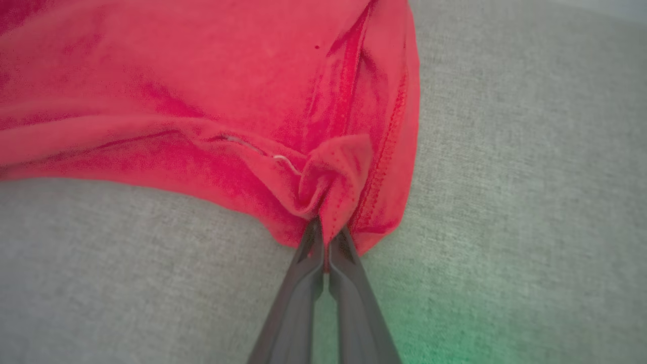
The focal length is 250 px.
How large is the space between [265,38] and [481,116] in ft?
0.393

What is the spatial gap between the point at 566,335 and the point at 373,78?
0.427ft

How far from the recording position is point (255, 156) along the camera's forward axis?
4.15 inches

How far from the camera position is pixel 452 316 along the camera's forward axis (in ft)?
0.289

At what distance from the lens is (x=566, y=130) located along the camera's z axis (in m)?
0.118

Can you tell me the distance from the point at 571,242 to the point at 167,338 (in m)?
0.161

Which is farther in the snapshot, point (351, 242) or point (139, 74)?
point (139, 74)

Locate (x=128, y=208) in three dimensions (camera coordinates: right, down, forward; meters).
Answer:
(-0.081, 0.011, 0.104)

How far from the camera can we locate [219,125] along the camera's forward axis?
112 mm

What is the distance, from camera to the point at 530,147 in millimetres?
114

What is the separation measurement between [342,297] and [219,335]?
5.3cm

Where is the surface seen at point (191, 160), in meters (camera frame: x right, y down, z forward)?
(-0.057, -0.010, 0.109)

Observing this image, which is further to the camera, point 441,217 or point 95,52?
point 95,52

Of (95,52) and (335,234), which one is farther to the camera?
(95,52)

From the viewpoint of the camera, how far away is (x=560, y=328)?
0.285ft

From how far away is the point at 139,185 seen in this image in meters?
0.106

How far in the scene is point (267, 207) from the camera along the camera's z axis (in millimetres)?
100

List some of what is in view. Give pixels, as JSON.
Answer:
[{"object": "hem", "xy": [333, 176]}]
